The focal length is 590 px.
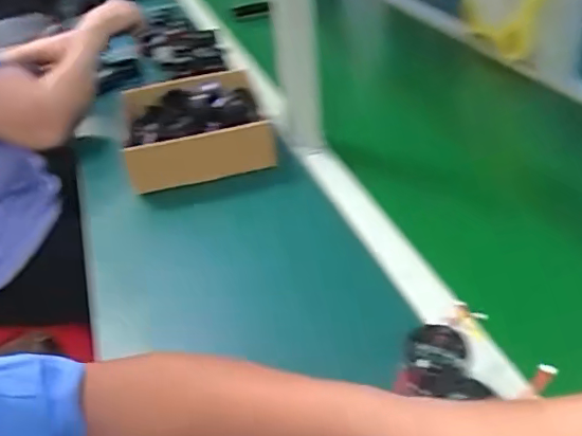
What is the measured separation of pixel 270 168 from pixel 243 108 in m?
0.09

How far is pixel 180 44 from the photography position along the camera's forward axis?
1.05 meters

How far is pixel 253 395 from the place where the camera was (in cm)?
31.0

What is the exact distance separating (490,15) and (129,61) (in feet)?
2.17

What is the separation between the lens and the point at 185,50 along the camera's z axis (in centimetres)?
104.6

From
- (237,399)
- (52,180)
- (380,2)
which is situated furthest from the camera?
(380,2)

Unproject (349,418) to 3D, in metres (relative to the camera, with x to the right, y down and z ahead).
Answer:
(0.027, 0.093, 0.274)

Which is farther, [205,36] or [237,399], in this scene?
[205,36]

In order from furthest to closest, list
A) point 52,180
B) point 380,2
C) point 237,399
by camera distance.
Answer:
point 380,2, point 52,180, point 237,399

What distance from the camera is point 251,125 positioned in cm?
75.2

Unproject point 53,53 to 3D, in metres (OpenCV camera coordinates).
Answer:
(-0.380, -0.263, 0.946)

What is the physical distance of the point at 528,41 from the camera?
106.5 cm

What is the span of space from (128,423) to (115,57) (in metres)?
0.95

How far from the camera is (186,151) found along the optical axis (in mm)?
754

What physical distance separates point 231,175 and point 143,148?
0.397 feet

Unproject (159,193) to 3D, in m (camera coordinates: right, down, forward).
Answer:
(-0.176, -0.033, 0.791)

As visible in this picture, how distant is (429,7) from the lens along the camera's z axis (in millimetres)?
1329

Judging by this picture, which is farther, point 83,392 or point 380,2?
point 380,2

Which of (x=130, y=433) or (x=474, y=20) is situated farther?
(x=474, y=20)

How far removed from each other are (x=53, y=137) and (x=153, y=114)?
0.467 ft

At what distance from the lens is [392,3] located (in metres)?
1.50

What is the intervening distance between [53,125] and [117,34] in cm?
36.9

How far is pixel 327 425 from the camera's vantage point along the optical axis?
27.9cm
